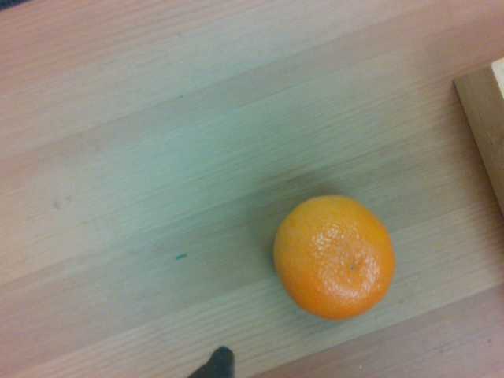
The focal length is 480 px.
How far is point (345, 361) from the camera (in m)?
0.234
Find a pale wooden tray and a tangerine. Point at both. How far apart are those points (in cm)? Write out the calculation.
Pale wooden tray: pixel (482, 127), depth: about 22.1 cm
Tangerine: pixel (335, 257), depth: about 19.1 cm
Offset in the image plane: about 9.1 cm
Depth offset = 22.1 - 19.1 = 3.0 cm
Total distance = sqrt(offset in the image plane^2 + depth offset^2) = sqrt(9.1^2 + 3.0^2) = 9.6 cm
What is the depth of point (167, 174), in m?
0.229
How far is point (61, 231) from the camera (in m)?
0.226
